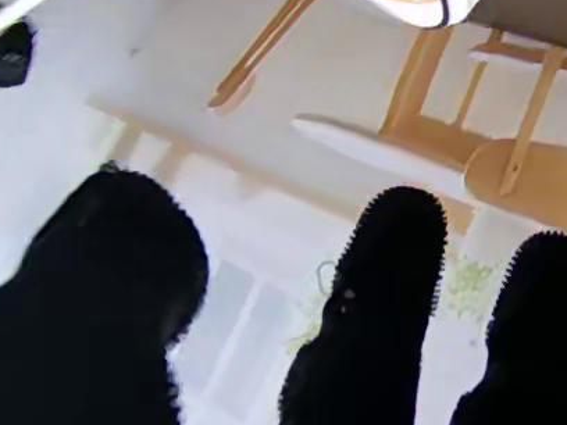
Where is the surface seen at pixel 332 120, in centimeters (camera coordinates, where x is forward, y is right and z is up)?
(55.2, 3.7, 6.7)

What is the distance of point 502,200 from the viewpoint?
17.98 inches

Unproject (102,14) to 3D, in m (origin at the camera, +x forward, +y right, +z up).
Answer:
(0.722, -0.156, 0.179)

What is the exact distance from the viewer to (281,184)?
1.863ft

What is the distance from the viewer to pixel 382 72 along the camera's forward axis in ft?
1.756

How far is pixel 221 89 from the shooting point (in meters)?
0.623

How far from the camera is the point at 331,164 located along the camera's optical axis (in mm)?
546

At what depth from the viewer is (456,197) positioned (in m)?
0.479

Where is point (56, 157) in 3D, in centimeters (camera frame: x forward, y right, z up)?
(71.0, -18.6, 5.0)

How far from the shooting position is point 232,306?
1.895 ft

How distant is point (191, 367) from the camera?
59.3cm

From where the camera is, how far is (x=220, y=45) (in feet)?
2.081
